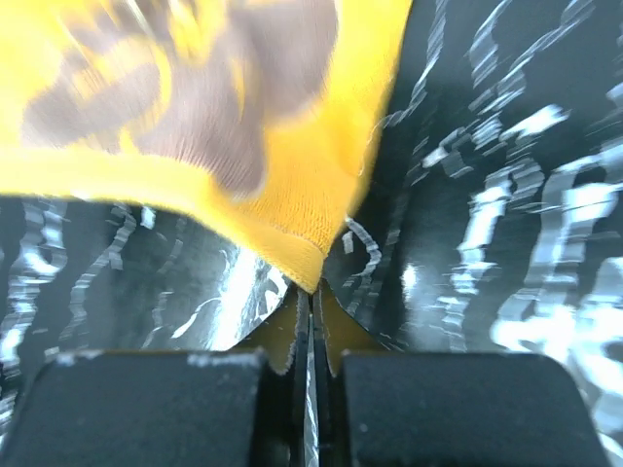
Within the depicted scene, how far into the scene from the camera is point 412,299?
0.687ft

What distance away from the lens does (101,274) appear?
23.9cm

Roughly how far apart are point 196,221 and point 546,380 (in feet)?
0.718

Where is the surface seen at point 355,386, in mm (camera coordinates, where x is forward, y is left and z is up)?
(34, -4, -13)

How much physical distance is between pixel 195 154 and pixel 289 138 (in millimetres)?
49

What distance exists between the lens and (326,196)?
188mm

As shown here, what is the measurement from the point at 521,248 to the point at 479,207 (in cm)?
3.1

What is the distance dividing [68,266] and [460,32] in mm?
276

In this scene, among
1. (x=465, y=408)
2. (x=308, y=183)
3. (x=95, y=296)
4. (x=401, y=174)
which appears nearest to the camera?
(x=465, y=408)

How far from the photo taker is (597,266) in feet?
0.643

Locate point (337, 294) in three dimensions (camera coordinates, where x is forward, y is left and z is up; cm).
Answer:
(21.6, -1.2, -3.2)

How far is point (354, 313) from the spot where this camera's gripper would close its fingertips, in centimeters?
7.3

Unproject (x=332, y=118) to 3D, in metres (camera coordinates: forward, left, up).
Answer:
(0.206, -0.009, 0.065)

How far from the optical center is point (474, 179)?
20.7cm

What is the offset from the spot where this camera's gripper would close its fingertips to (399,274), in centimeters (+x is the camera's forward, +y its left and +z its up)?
(6.2, -4.8, -0.1)

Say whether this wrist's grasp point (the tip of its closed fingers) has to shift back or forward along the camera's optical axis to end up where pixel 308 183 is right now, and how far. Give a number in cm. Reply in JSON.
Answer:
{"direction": "forward", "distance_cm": 3.9}

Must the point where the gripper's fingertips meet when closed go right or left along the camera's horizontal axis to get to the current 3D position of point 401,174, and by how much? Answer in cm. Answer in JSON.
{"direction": "right", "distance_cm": 5.0}

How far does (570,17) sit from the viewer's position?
0.663 feet

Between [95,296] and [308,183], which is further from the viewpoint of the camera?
[95,296]

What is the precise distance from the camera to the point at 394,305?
211mm

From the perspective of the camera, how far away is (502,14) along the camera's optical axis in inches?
8.16

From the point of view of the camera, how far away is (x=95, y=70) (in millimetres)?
212

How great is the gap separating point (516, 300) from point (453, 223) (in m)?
0.052

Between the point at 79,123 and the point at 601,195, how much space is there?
0.911 feet

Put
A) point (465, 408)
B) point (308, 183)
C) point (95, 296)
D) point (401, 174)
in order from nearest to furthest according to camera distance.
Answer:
1. point (465, 408)
2. point (308, 183)
3. point (401, 174)
4. point (95, 296)

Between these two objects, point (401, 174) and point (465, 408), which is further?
point (401, 174)

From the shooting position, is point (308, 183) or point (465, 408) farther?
point (308, 183)
